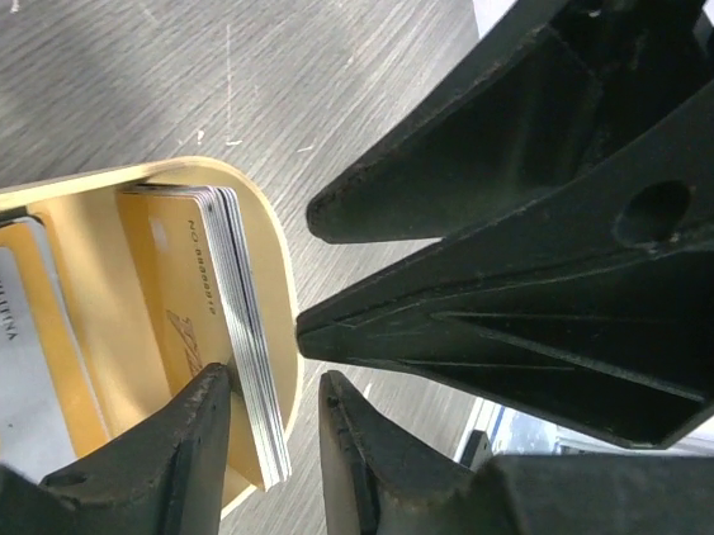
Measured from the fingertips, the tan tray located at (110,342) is 5.3 centimeters away.
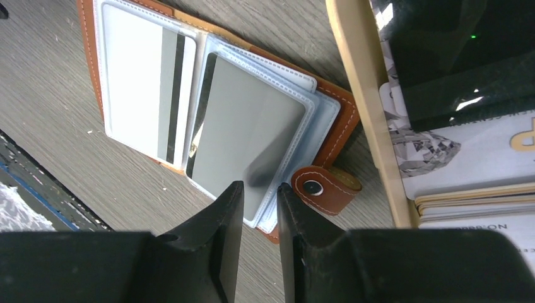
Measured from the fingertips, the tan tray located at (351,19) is 9.6 centimeters away.
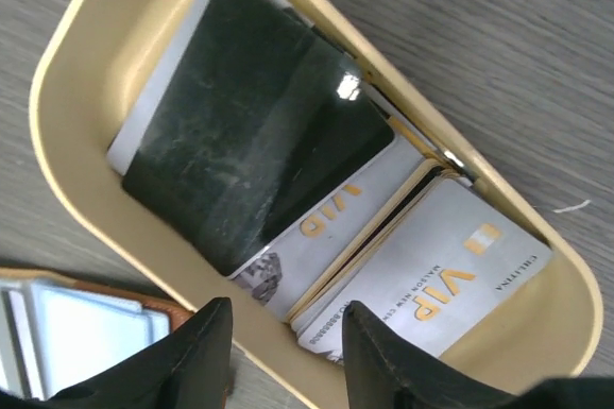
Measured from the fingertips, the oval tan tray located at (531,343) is 9.6 centimeters away.
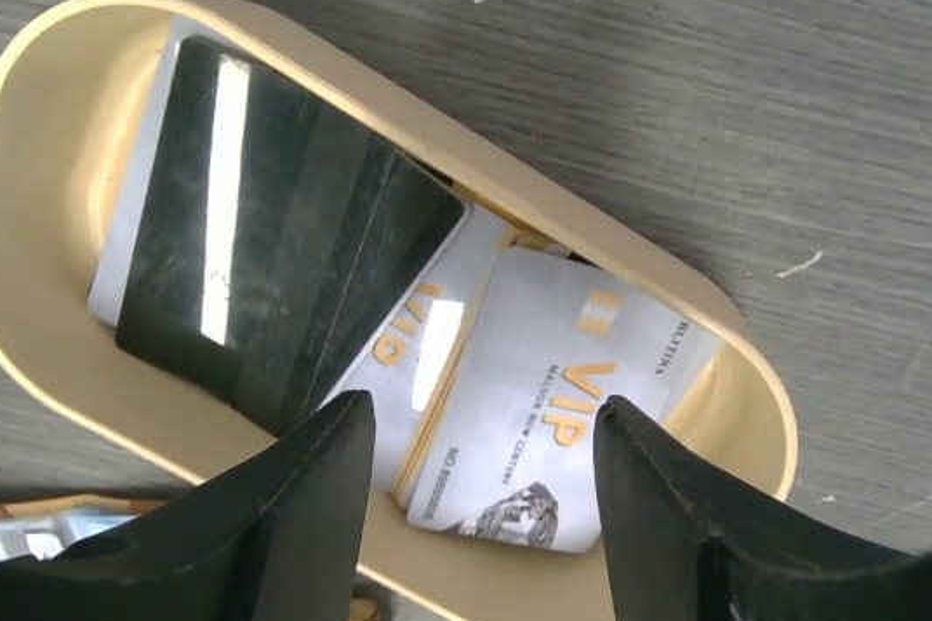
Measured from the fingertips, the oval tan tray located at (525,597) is 7.5 centimeters away.
